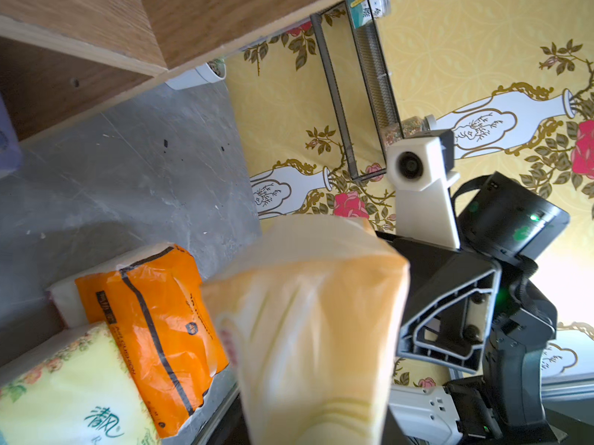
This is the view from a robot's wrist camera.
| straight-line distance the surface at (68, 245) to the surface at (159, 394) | 15 centimeters |
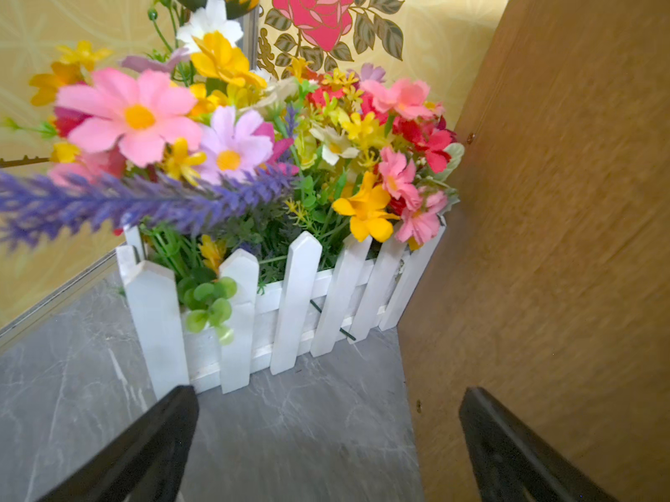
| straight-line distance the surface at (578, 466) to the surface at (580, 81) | 14 centimeters |
